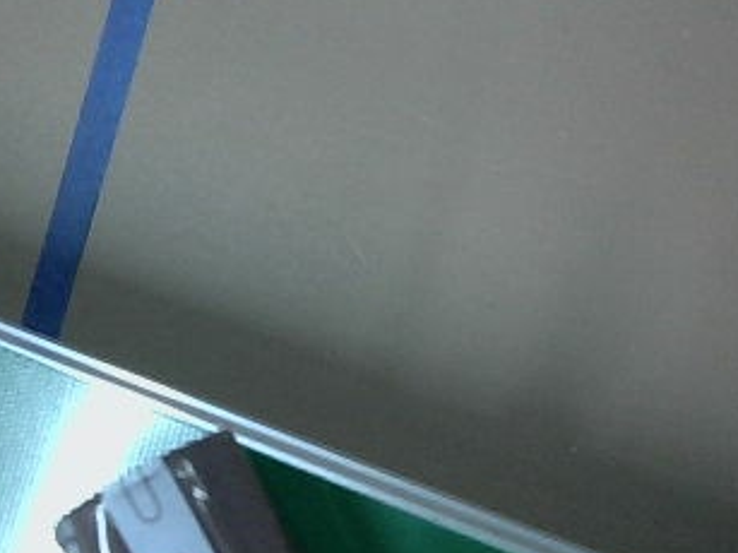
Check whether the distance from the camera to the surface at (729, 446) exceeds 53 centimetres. No.
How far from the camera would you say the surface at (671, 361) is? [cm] Around 22.6 centimetres.
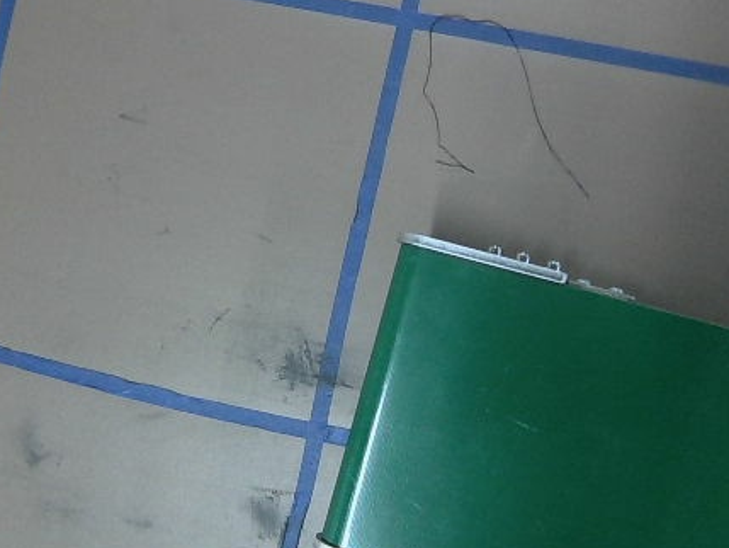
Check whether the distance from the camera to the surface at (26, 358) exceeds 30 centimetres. Yes.
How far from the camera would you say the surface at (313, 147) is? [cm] Around 46.2 centimetres.
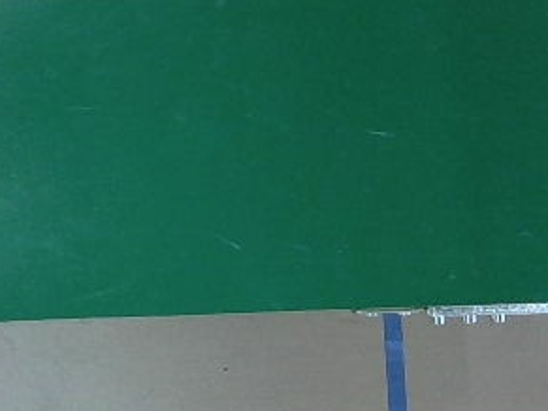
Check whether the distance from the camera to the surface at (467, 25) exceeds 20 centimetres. Yes.
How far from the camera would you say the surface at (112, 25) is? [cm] Around 40.1 centimetres.
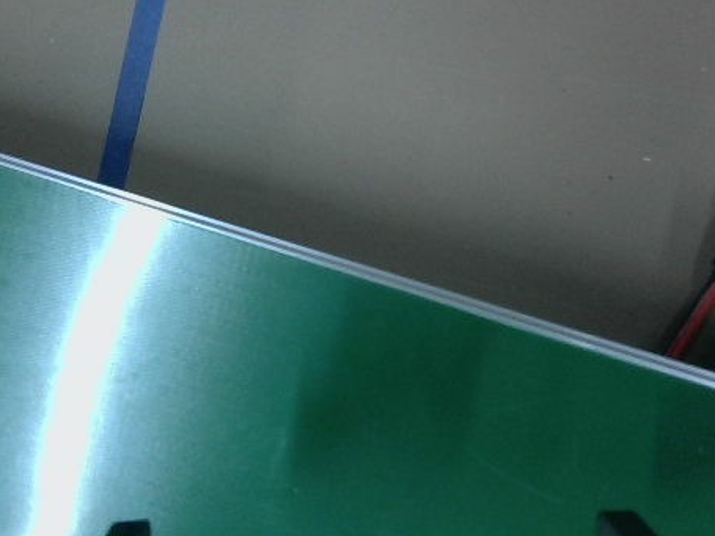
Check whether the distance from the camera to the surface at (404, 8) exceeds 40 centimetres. No.
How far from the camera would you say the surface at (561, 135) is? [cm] Around 23.2 centimetres.
